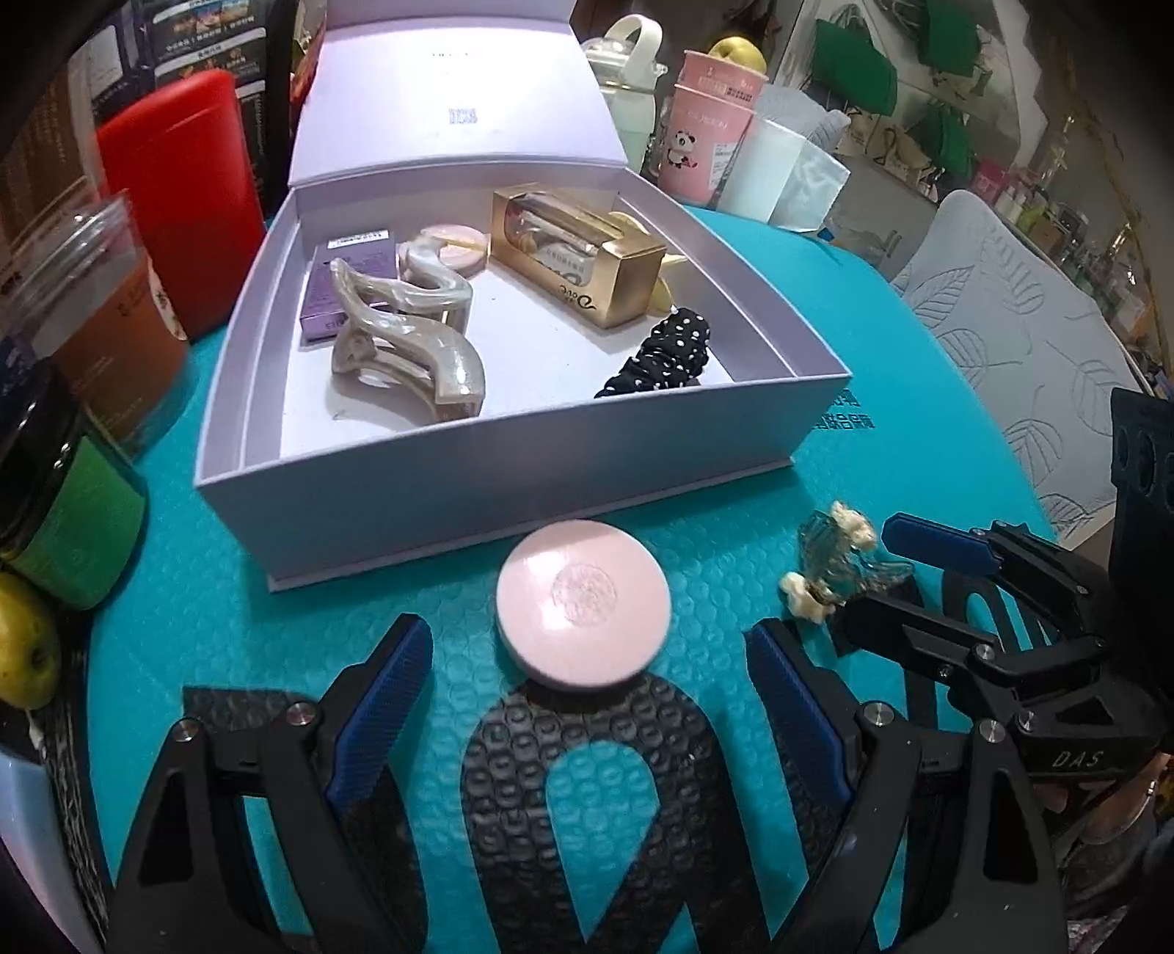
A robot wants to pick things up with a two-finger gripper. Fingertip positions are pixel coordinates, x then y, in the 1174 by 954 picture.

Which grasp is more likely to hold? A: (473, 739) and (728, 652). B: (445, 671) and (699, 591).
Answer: B

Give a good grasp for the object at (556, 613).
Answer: [[460, 673], [679, 570]]

